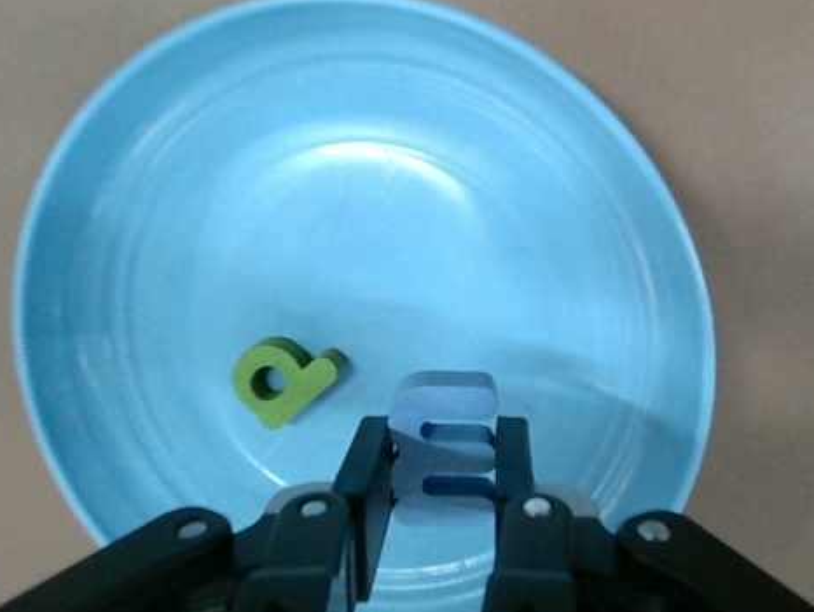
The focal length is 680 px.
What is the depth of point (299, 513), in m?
0.116
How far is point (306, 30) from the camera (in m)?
0.182
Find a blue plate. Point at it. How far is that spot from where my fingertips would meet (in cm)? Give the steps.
Where the fingertips would meet: pixel (441, 482), depth ≈ 16.4 cm
Blue plate: pixel (364, 173), depth ≈ 20.0 cm
Ahead = object depth − fingertip depth = 20.0 − 16.4 = 3.6 cm
Right of the fingertips ≈ -2.5 cm
Down from the fingertips ≈ -7.8 cm
Total distance = √(ahead² + right² + down²) = √(3.6² + (-2.5)² + (-7.8)²) = 8.9 cm
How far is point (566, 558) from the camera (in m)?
0.103
